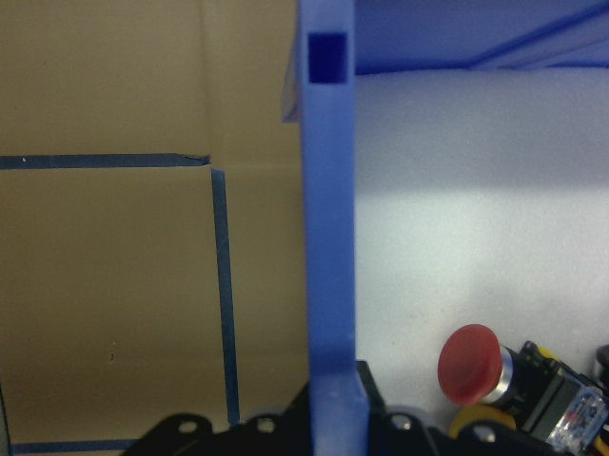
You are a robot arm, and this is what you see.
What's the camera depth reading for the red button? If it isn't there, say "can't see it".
310 millimeters
